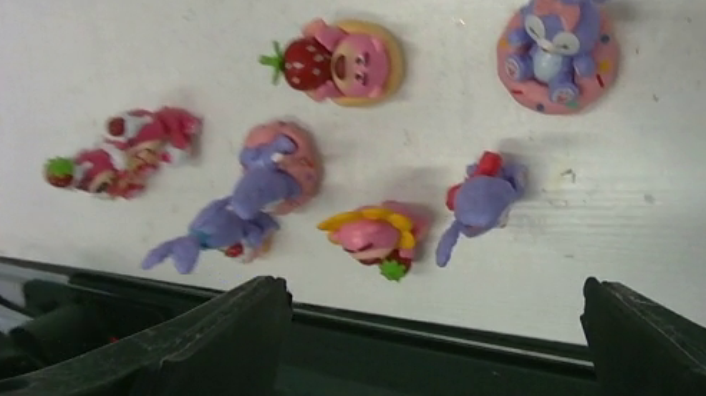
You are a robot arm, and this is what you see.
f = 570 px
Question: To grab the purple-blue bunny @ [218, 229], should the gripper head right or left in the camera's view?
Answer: Left.

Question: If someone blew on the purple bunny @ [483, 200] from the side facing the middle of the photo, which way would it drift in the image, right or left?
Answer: Right.

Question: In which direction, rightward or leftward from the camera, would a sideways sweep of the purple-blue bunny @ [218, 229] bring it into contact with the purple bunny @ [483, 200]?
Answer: Rightward.

